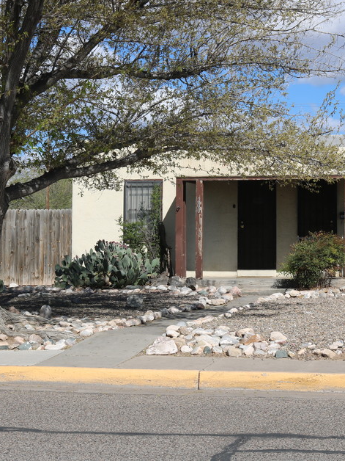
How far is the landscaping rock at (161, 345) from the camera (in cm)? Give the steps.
Opposite edges: (145, 350), (178, 350)
Actual size ≈ 39.2 cm
Size in the image = 178 − 145 = 33 px
Focal length ≈ 800 px
Distance = focal length × actual size / size in the image = 800 × 39.2 / 33 = 950.3 cm
